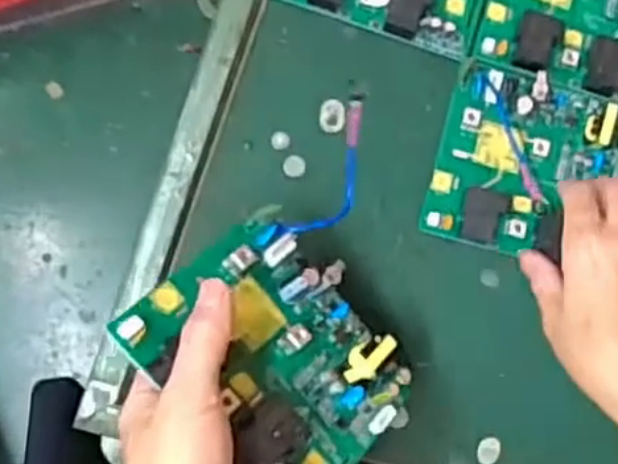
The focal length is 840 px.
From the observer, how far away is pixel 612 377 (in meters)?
0.395

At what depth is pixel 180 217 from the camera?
1.705 ft

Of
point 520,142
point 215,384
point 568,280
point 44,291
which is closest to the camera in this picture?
point 215,384

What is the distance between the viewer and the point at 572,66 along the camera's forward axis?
0.535 metres

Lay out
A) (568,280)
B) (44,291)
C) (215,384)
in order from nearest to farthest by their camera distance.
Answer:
1. (215,384)
2. (568,280)
3. (44,291)

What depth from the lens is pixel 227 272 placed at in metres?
0.435

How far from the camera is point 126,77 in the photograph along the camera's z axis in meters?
0.888

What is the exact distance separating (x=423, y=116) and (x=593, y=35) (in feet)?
0.419

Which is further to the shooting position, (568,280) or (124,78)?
(124,78)

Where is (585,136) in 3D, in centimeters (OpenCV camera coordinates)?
(17.9, -6.2, 52.9)

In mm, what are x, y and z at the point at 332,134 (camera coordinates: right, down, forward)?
(16, -61, 541)

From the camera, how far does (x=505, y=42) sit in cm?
53.8

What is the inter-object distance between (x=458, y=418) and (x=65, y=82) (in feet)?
1.814

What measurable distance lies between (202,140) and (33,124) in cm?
41.5

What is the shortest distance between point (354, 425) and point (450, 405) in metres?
0.116

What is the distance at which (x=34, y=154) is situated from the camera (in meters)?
0.883

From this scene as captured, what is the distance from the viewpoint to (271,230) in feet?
1.480

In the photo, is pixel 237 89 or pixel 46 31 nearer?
pixel 237 89

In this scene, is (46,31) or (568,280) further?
(46,31)

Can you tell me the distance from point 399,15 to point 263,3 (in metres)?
0.084

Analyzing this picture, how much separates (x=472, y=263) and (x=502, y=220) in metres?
0.034

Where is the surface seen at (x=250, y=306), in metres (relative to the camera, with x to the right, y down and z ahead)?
(-0.028, 0.037, 0.431)

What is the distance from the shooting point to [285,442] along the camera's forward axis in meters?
0.387
